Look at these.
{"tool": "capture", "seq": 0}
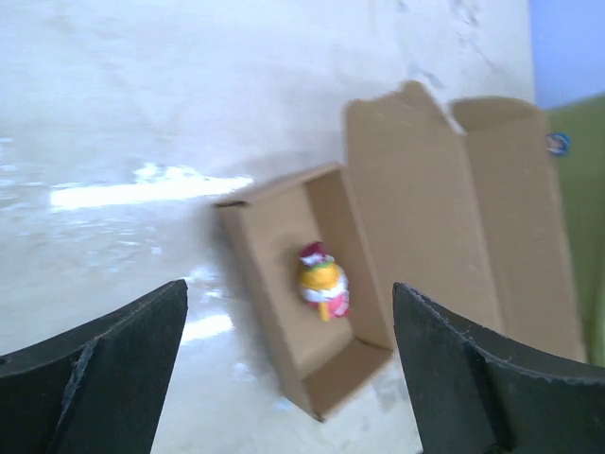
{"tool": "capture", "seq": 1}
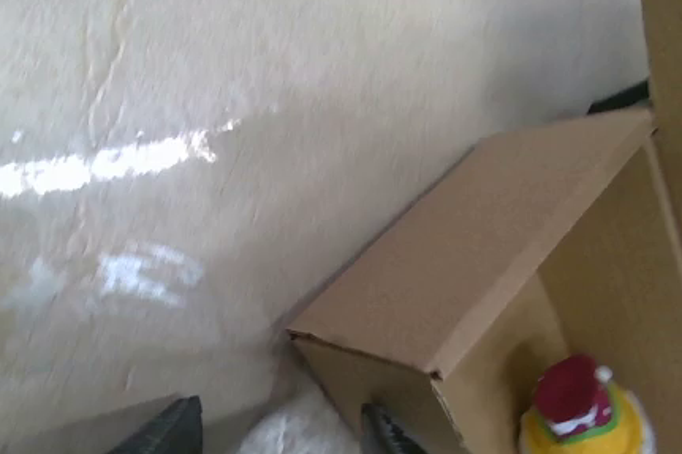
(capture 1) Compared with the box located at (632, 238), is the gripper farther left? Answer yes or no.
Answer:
yes
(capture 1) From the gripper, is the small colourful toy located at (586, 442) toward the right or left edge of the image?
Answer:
right
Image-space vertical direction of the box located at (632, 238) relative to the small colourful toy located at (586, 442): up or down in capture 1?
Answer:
up
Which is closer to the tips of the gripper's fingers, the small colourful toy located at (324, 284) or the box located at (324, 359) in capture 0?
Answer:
small colourful toy
